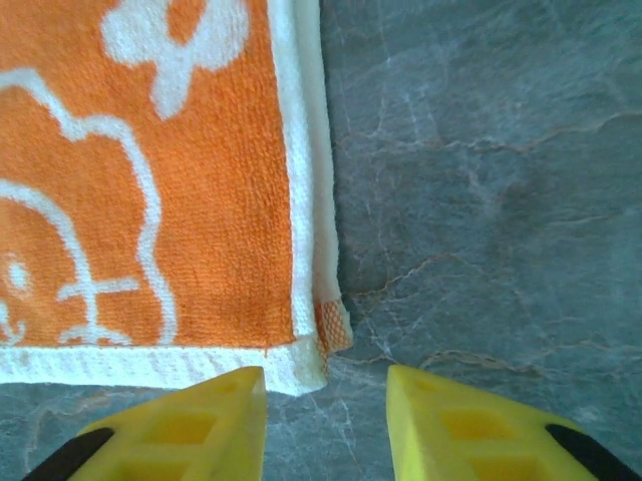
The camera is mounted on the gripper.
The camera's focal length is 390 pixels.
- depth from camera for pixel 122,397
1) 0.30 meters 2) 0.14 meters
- 2) 0.14 meters
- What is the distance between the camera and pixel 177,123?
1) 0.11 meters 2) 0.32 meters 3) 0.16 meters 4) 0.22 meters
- 1) 0.11 meters
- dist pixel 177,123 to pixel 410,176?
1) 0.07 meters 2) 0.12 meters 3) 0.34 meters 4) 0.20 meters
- 1) 0.07 meters
